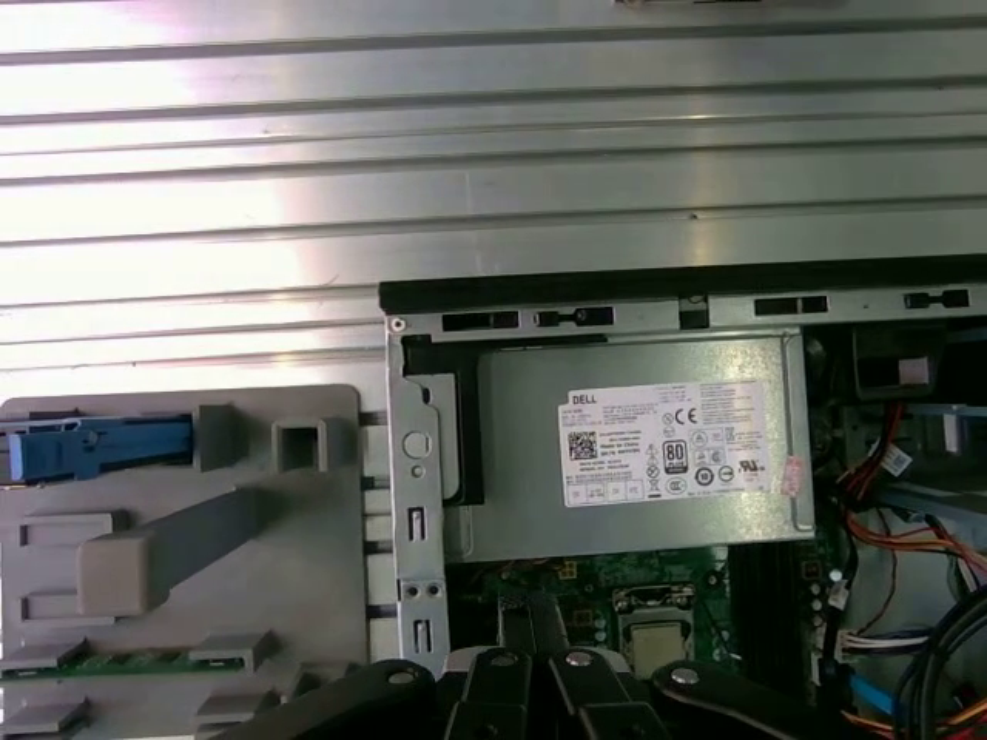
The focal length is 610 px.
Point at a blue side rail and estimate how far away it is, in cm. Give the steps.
Position in the image: (80, 447)
Endpoints: (95, 417), (99, 474)
Apparent size = √((99 - 95)² + (474 - 417)²) = 57 px
Physical size ≈ 2.4 cm
Distance from the camera = focal length × physical size / apparent size = 610 × 2.4 / 57 = 25.7 cm
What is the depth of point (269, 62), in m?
0.383
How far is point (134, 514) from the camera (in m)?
0.365
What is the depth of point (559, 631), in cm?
13.7
